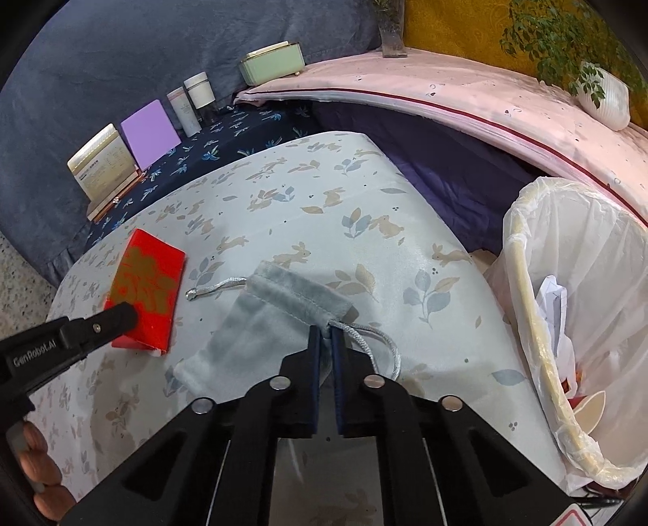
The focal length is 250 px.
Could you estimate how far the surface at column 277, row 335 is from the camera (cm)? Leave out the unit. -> 13.4
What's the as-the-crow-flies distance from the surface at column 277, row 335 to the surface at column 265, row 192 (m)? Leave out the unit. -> 0.152
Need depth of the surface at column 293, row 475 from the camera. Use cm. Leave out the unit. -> 8.8
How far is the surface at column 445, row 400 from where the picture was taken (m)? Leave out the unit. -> 0.066
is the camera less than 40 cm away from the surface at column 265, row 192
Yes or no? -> Yes.
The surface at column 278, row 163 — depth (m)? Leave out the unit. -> 0.269
